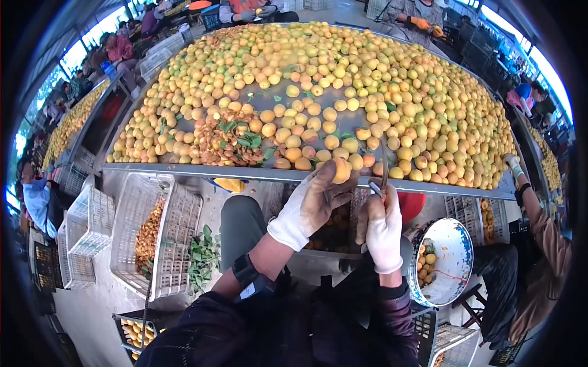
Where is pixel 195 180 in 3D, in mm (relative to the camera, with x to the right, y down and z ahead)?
(-534, -32, 928)

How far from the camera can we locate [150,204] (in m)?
0.85

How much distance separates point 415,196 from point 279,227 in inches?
31.57

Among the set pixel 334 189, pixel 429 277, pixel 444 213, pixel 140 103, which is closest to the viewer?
pixel 334 189

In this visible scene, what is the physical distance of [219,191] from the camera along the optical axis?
91.4 centimetres

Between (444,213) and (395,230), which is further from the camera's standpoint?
(444,213)

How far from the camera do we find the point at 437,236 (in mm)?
613

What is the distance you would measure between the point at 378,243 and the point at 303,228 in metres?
0.11

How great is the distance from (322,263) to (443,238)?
55.4 centimetres

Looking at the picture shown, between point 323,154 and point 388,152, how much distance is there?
0.22 metres

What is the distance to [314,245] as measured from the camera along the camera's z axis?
79.0 cm

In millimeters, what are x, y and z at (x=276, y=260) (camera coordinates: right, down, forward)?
(-25, 114, 273)

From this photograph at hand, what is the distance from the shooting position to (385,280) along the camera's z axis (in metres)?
0.25

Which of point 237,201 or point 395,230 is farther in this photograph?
point 237,201

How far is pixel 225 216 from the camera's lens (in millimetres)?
442

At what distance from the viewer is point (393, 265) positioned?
9.44 inches

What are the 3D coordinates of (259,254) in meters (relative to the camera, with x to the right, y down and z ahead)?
(-0.052, 0.105, 0.273)

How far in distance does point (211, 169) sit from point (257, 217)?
0.17 metres

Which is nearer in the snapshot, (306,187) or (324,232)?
(306,187)

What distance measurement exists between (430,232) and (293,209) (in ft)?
2.39

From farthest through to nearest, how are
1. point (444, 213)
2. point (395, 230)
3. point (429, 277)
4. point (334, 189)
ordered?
point (444, 213) → point (429, 277) → point (334, 189) → point (395, 230)

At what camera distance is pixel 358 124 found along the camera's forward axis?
1.989 ft

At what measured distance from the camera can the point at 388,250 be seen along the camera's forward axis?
9.37 inches
